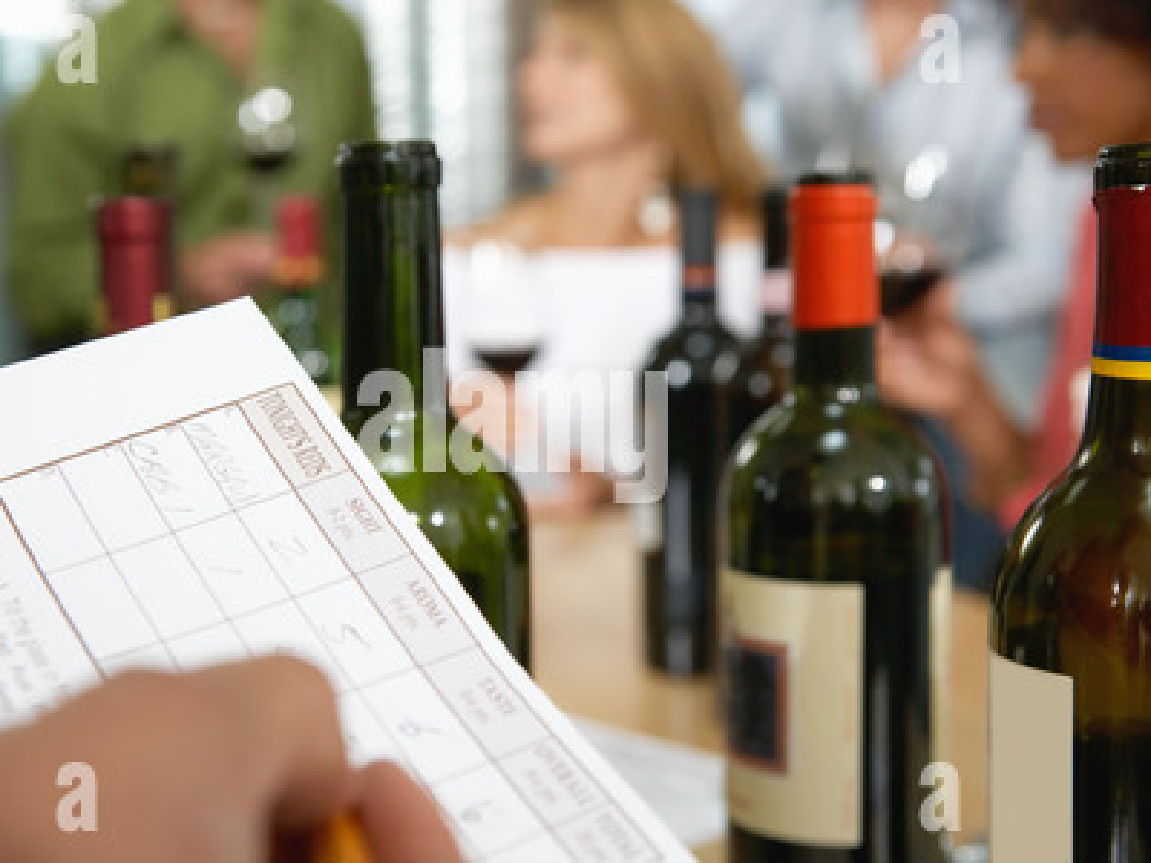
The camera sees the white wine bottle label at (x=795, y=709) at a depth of 33.5 inches.
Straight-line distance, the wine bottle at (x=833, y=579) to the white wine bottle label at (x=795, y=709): 2.2 inches.
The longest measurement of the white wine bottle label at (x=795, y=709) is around 4.1 inches.
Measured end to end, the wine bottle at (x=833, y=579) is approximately 10.8 inches.
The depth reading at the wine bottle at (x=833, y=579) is 34.1 inches.
